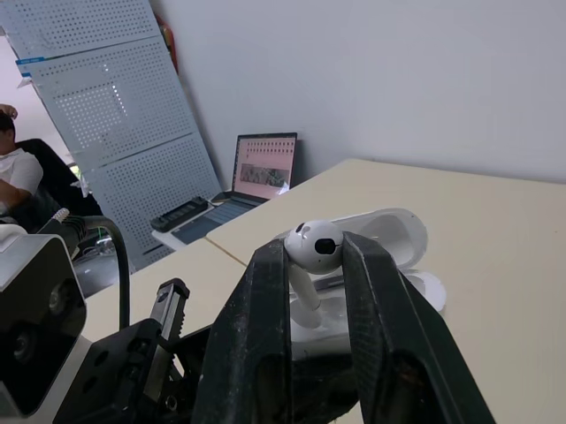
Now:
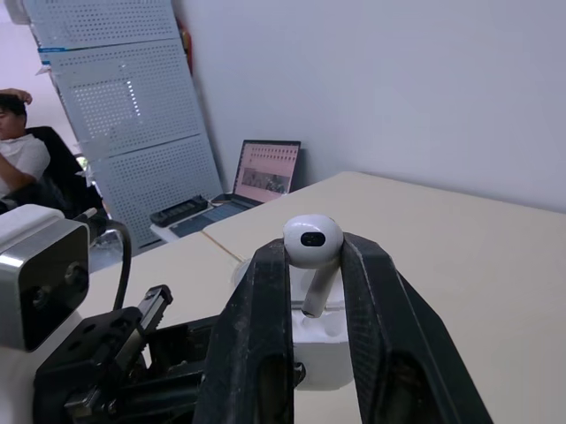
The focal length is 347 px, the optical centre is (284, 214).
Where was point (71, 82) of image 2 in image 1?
[54, 92]
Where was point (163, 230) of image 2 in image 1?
[165, 235]
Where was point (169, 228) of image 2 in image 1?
[171, 232]
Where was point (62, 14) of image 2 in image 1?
[36, 21]
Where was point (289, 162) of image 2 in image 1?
[287, 155]
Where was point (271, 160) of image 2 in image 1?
[269, 153]
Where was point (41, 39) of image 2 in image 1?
[18, 50]
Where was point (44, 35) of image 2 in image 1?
[21, 46]
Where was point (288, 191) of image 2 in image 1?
[289, 184]
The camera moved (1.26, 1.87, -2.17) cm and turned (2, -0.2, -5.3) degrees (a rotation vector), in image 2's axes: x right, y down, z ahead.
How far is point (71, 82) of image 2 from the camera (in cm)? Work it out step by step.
Match in image 1: (54, 92)
Lens distortion: small
Without the rotation = (54, 92) rotated by (-2, 0.2, 5.3) degrees = (70, 85)
Parallax in y = 85 - 82 = 3 px, too small to triangulate
Depth ~ 107.7 cm
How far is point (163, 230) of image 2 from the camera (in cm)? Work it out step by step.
Match in image 1: (165, 235)
Lens distortion: small
Without the rotation = (165, 235) rotated by (-2, 0.2, 5.3) degrees = (164, 236)
Parallax in y = 236 - 230 = 6 px, too small to triangulate
Depth ~ 107.5 cm
